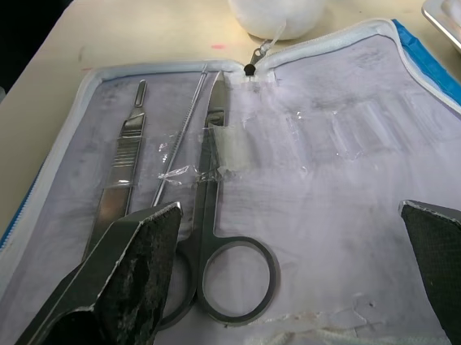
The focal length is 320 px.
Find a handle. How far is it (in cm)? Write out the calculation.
Location: (219, 245)
Opposite edges: (217, 321), (256, 240)
Size in the image = √((256 − 217)² + (321 − 240)²) = 90 px
Physical size ≈ 2.7 cm
Depth = focal length × physical size ÷ size in the image = 320 × 2.7 ÷ 90 = 9.6 cm
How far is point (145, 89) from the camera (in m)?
0.16
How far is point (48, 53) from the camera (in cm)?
19.0
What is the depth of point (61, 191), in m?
0.12
